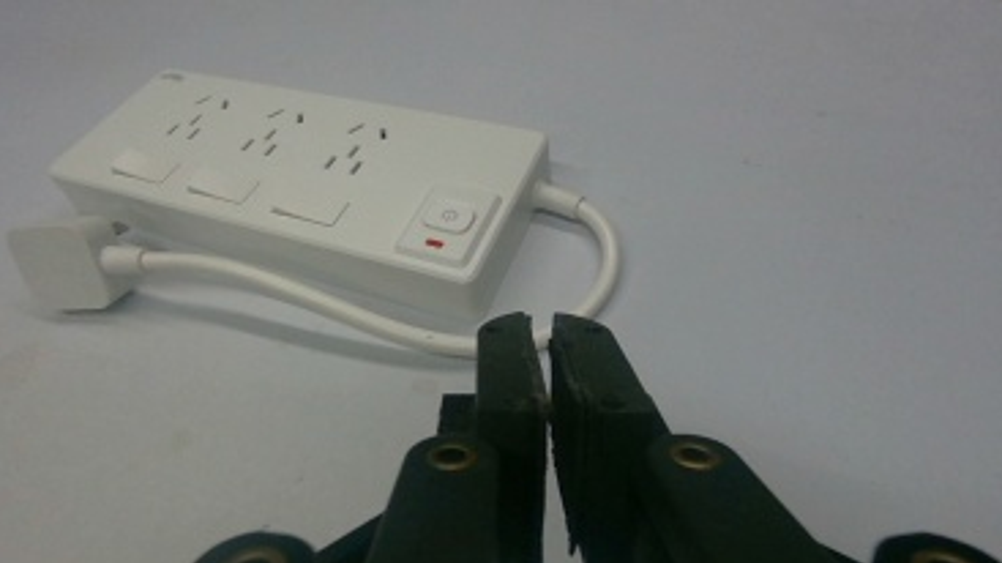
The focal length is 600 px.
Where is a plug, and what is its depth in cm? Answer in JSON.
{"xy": [55, 250], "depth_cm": 22.9}
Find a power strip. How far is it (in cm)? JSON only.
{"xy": [367, 198], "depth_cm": 23.7}
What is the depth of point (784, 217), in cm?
24.8
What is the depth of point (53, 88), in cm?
35.7
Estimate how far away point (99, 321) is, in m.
0.244
